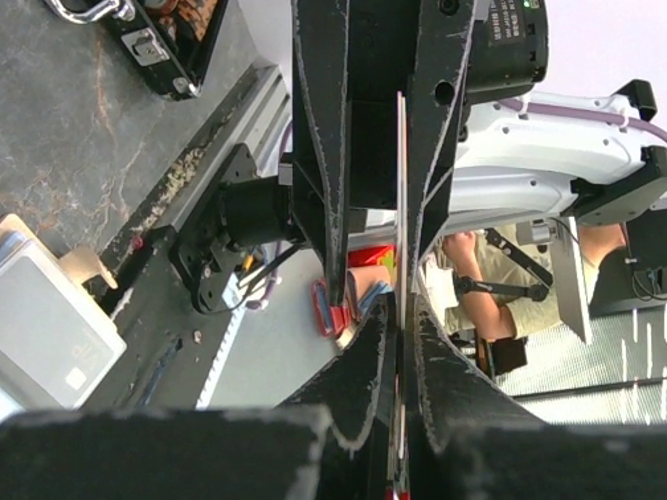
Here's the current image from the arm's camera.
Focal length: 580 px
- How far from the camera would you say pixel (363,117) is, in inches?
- Approx. 9.4 in
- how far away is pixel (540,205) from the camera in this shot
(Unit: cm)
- Approx. 50.6 cm
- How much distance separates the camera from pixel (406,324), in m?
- Approx. 0.116 m
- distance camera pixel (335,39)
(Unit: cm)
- Approx. 20.7 cm
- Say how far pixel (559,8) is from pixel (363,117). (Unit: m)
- Approx. 0.566 m
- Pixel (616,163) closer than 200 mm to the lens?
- No
